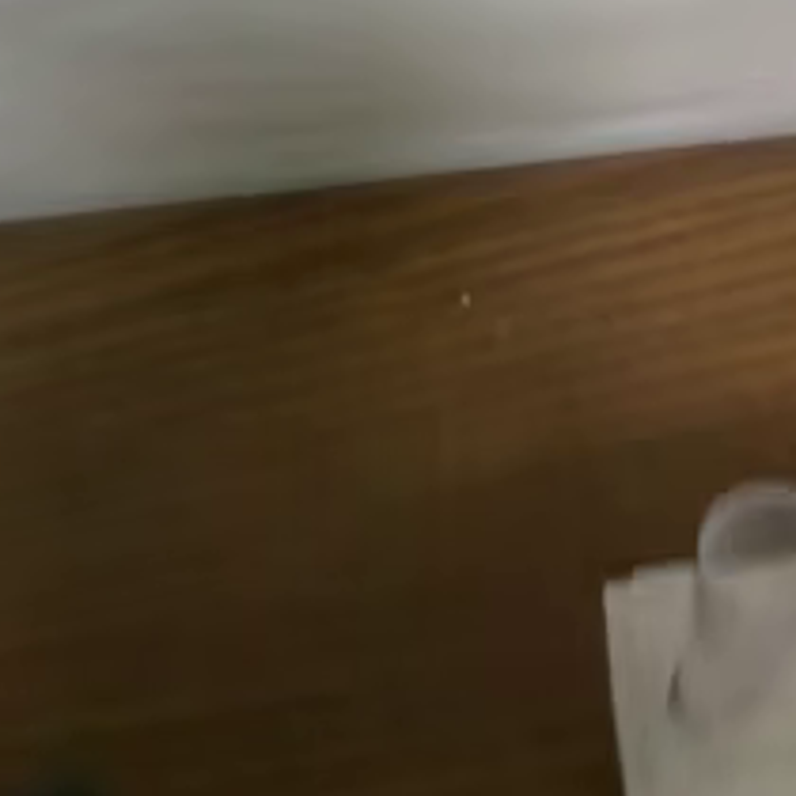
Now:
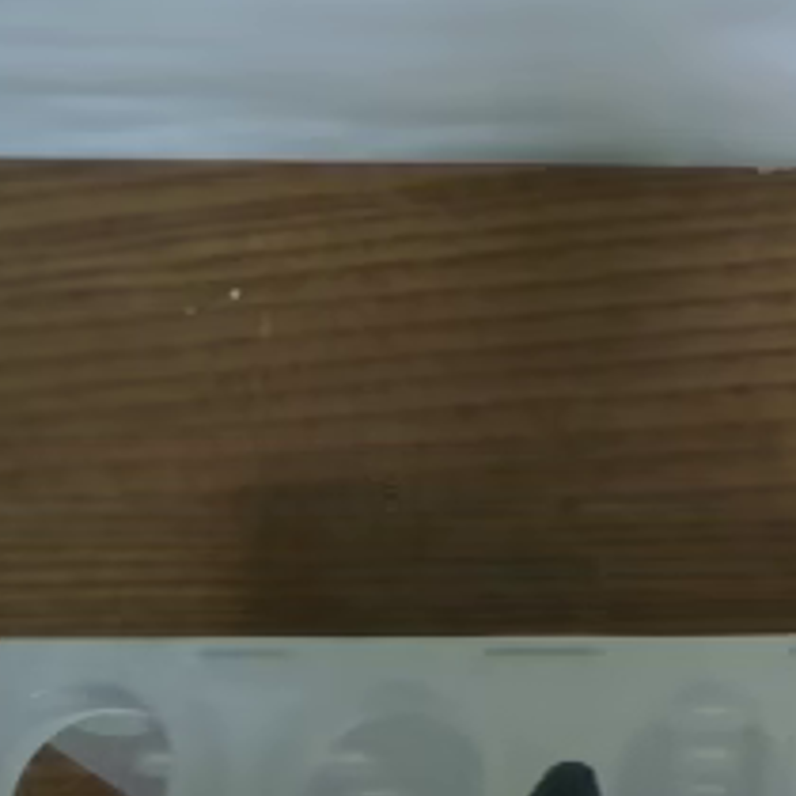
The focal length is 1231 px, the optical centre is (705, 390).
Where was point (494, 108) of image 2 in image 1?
[665, 102]
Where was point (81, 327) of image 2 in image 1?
[335, 348]
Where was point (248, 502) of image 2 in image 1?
[534, 482]
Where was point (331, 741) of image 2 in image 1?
out of view
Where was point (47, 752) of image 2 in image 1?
[663, 694]
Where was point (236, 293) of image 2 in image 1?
[466, 299]
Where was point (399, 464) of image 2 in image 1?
[655, 431]
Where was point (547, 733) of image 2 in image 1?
out of view
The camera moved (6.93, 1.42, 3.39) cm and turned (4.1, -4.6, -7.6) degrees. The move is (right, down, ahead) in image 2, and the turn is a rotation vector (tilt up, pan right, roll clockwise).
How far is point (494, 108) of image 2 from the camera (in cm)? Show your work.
Same point in image 1: (665, 102)
Lens distortion: small
Corrected for the turn = (665, 102) rotated by (-4.1, 4.6, 7.6) degrees = (796, 197)
Parallax in x = 796 - 494 = 302 px
Pixels from centre = 796 - 705 = 91 px
Depth = (focal length · move right - pixels from centre · move ahead) / parallax = (1231 · 6.93 - 91 · 3.39) / 302 = (8530.83 - 308.49) / 302 = 8222.34 / 302 = 27.2 cm
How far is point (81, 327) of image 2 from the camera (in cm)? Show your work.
Same point in image 1: (335, 348)
Lens distortion: small
Corrected for the turn = (335, 348) rotated by (-4.1, 4.6, 7.6) degrees = (443, 395)
Parallax in x = 443 - 81 = 362 px
Pixels from centre = 443 - 705 = -262 px
Depth = (focal length · move right - pixels from centre · move ahead) / parallax = (1231 · 6.93 - (-262) · 3.39) / 362 = (8530.83 - (-888.18)) / 362 = 9419.01 / 362 = 26.0 cm
